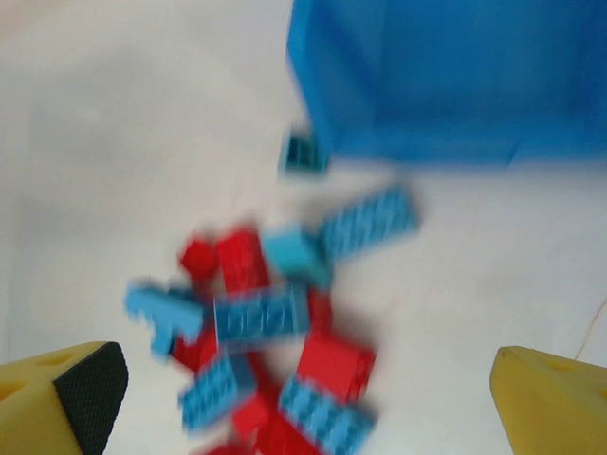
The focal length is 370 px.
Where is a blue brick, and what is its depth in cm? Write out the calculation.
Position in the image: (380, 217)
Opposite edges: (320, 241), (410, 205)
Size in pixels = √((410 - 320)² + (241 - 205)²) = 97 px
Real size ≈ 6.8 cm
Distance = focal length × real size / size in pixels = 370 × 6.8 / 97 = 25.9 cm
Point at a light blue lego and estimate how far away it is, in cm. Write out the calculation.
Position in the image: (226, 383)
Opposite edges: (202, 374), (231, 411)
Size in pixels = √((231 - 202)² + (411 - 374)²) = 47 px
Real size ≈ 3.4 cm
Distance = focal length × real size / size in pixels = 370 × 3.4 / 47 = 26.8 cm
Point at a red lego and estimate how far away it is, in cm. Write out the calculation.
Position in the image: (336, 364)
Opposite edges: (303, 353), (368, 380)
Size in pixels = √((368 - 303)² + (380 - 353)²) = 70 px
Real size ≈ 4.8 cm
Distance = focal length × real size / size in pixels = 370 × 4.8 / 70 = 25.4 cm
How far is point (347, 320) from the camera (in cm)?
27.3
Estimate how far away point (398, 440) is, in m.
0.245
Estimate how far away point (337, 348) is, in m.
0.241
